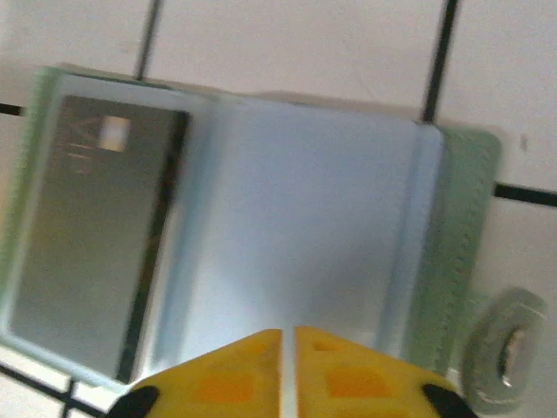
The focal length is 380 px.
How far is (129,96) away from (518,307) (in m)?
0.13

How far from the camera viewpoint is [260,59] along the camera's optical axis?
0.394 feet

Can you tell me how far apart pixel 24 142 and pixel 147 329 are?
0.10 meters

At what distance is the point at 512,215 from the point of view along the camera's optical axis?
0.10 metres

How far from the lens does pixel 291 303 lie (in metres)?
0.10

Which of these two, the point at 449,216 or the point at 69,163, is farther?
the point at 69,163

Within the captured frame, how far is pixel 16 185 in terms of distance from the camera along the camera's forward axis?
13.6cm

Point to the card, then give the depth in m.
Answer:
(95, 236), 0.121 m

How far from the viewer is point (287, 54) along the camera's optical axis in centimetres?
11.7

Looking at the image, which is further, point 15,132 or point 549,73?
point 15,132

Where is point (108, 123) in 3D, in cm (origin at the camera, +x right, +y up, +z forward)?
(-5.6, 2.8, 12.3)

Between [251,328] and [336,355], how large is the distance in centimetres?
3.4

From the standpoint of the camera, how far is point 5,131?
153mm

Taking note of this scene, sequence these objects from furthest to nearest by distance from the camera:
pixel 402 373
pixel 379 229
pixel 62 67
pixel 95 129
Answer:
pixel 62 67, pixel 95 129, pixel 379 229, pixel 402 373

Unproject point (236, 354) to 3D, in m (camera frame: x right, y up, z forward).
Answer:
(-0.009, -0.029, 0.076)

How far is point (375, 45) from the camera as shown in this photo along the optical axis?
0.11 meters

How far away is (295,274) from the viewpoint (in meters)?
0.10

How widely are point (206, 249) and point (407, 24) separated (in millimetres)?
87
